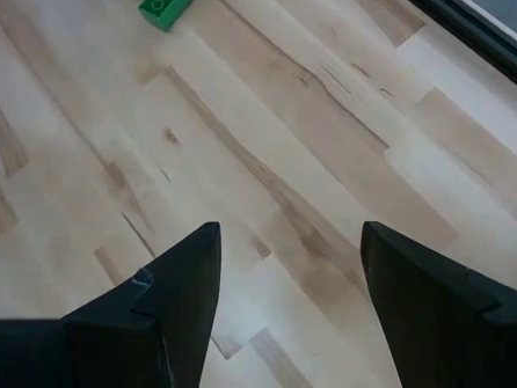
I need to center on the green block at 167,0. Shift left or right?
Left
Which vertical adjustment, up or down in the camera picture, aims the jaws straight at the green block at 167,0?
Up
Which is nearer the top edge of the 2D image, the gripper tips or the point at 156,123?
The point at 156,123
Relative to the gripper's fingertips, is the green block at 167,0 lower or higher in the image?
Higher
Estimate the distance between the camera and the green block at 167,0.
40.3 centimeters
